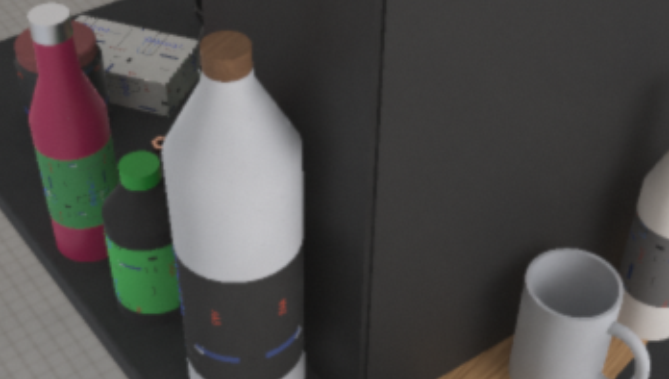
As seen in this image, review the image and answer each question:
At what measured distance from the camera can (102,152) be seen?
856mm

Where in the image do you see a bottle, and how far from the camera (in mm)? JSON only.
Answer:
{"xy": [237, 237], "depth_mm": 668}

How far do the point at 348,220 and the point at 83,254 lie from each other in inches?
12.86

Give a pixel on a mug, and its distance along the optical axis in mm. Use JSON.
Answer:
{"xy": [566, 345], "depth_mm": 757}

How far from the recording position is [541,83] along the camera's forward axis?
26.60 inches

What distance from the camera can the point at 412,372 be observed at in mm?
798

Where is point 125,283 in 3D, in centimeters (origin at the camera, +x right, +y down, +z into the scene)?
(-16.3, 7.4, 84.1)

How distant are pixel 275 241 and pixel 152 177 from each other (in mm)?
150

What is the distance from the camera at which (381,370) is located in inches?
30.28

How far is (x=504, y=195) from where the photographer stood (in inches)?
28.69

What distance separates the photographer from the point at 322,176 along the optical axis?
68.6cm

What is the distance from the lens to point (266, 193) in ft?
2.135

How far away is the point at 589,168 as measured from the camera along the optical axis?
0.776 m

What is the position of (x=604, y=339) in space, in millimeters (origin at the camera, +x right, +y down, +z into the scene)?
(196, 109, 764)
